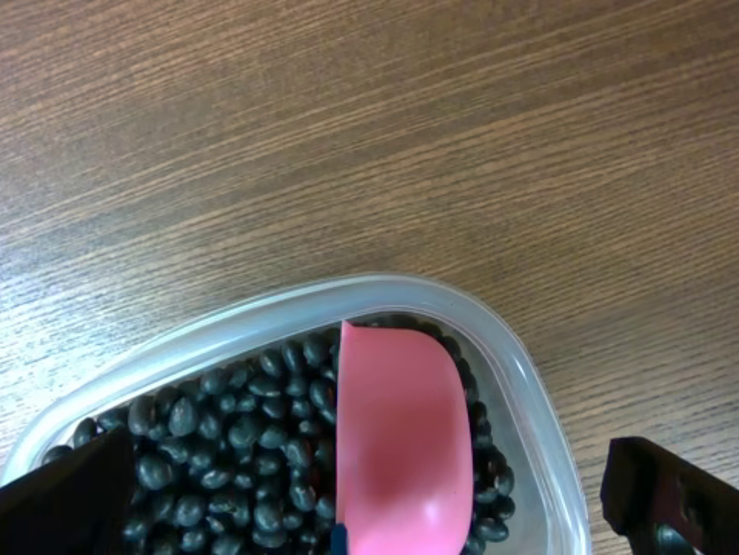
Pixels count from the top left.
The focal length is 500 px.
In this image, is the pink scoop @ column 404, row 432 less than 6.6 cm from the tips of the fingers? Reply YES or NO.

YES

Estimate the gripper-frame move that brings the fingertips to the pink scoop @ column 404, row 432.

0.7 cm to the right, 2.1 cm down, 3.1 cm forward

